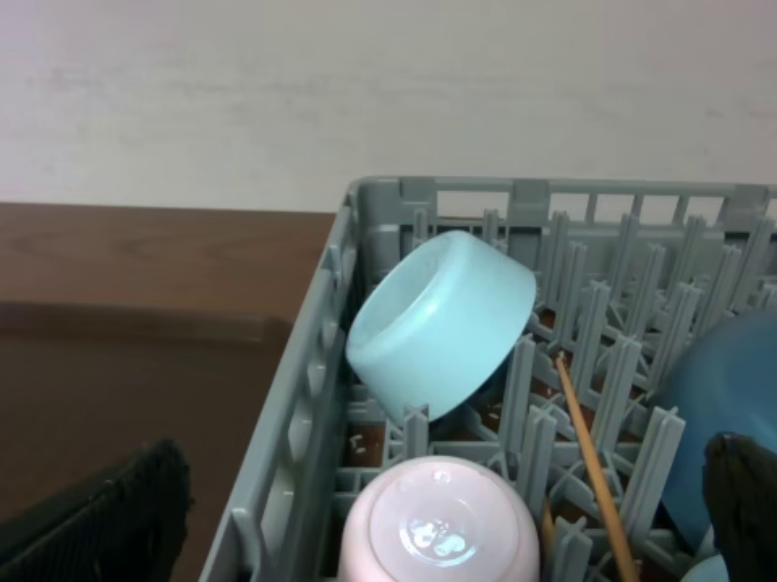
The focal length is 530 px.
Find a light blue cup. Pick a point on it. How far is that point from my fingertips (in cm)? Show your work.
Where the fingertips would meet: pixel (432, 481), depth ~ 9.5 cm
Light blue cup: pixel (444, 312), depth ~ 25.1 cm
Forward = object depth - fingertip depth = 25.1 - 9.5 = 15.6 cm
Right of the fingertips ~ 0.5 cm
Down from the fingertips ~ -2.3 cm
Straight-line distance = sqrt(forward**2 + right**2 + down**2) = sqrt(15.6**2 + 0.5**2 + (-2.3)**2) = 15.8 cm
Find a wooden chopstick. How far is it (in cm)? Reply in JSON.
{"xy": [606, 501], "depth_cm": 25.9}
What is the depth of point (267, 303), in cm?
45.4
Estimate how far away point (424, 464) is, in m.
0.170
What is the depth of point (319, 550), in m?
0.239
